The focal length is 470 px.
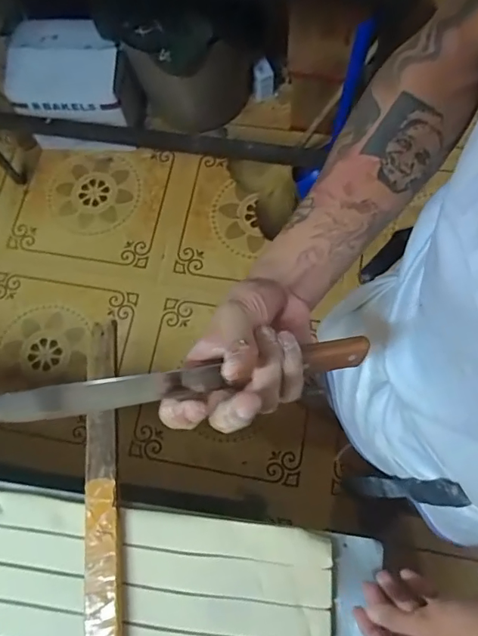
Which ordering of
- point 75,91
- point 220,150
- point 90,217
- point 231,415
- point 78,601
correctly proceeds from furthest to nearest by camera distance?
point 90,217 > point 75,91 > point 220,150 > point 78,601 > point 231,415

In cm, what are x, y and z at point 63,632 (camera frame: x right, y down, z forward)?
(-19.5, 35.1, 50.9)

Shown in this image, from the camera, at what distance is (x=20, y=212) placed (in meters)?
1.583

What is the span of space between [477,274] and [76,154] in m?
1.581

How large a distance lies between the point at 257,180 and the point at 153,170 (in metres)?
0.352

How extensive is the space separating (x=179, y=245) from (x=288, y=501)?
0.844 metres

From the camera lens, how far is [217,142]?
4.139ft

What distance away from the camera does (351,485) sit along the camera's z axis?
2.089ft

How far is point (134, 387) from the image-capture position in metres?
0.313

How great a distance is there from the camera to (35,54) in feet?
4.655

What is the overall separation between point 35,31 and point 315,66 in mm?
831

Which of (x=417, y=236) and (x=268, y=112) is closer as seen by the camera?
(x=417, y=236)

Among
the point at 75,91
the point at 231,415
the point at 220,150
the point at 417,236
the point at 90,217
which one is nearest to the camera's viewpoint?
the point at 231,415

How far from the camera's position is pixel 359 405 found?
521 mm

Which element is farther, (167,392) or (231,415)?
(167,392)

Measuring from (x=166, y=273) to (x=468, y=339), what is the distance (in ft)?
4.110

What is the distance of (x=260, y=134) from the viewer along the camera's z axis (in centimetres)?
159.5

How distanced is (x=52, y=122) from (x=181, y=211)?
0.446 metres

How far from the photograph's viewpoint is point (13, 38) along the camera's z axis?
142.0cm

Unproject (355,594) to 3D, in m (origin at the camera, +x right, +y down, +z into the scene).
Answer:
(0.131, 0.310, 0.518)

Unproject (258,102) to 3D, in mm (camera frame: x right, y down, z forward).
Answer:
(64, -719, 1621)

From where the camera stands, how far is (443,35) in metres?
0.360

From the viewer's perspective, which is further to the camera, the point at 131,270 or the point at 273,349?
the point at 131,270
